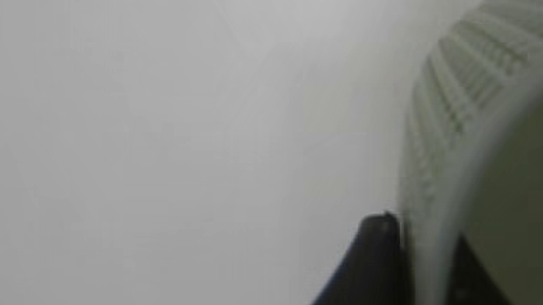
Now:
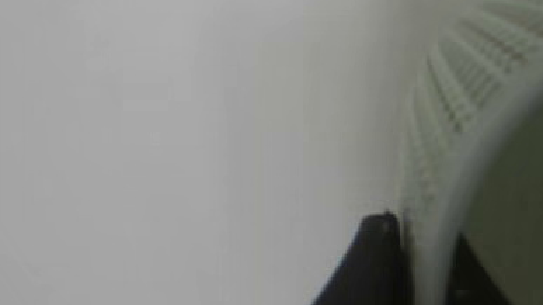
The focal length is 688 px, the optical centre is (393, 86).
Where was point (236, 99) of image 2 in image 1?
[50, 299]
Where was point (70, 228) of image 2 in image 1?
out of view
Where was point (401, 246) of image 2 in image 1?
on the gripper
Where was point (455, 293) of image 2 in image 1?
on the gripper
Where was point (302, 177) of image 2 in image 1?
out of view
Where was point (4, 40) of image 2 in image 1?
out of view
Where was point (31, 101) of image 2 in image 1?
out of view
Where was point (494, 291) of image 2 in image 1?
on the gripper
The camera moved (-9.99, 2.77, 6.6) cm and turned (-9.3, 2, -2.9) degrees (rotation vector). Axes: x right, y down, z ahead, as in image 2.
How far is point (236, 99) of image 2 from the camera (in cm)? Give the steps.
Match in image 1: (50, 299)
Lens distortion: small
With the camera's turn undone = (50, 299) rotated by (9.3, -2, 2.9) degrees = (24, 167)
Disparity in x = 24 − 236 = -212 px
Pixels from centre = 24 − 393 = -369 px
Depth = (focal length × move right − pixels from centre × move ahead) / disparity = (688 × (-9.99) − (-369) × 6.6) / (-212) = (-6873.12 − (-2435.4)) / (-212) = -4437.72 / (-212) = 20.9 cm
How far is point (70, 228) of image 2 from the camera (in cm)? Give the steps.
Match in image 1: out of view, so can't triangulate
Depth by eye ≈ 22.4 cm
